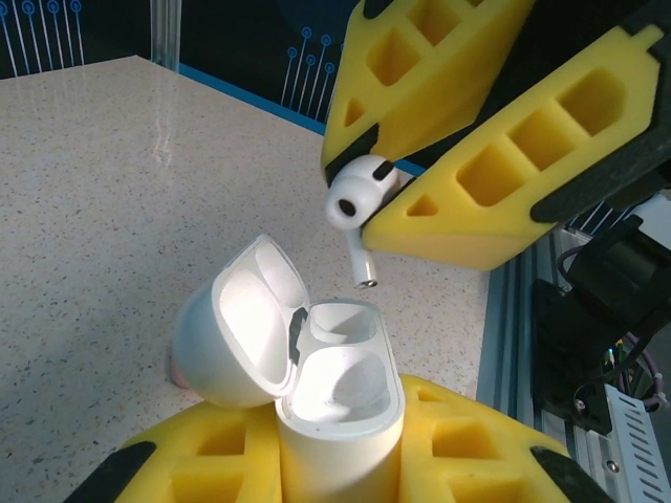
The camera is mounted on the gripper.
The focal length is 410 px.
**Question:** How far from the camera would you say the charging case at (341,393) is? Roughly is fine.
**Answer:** 7 cm.

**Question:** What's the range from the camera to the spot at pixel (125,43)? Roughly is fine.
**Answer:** 71 cm.

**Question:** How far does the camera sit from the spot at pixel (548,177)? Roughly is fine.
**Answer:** 8 cm.

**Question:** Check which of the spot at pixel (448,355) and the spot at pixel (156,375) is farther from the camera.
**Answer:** The spot at pixel (448,355).

